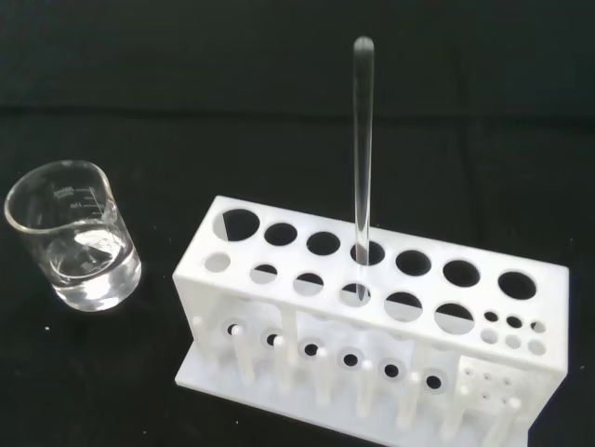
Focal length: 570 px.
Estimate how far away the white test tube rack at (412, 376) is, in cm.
32.6
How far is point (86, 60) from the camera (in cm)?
65.3
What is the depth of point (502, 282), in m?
0.34
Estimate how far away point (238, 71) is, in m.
0.63
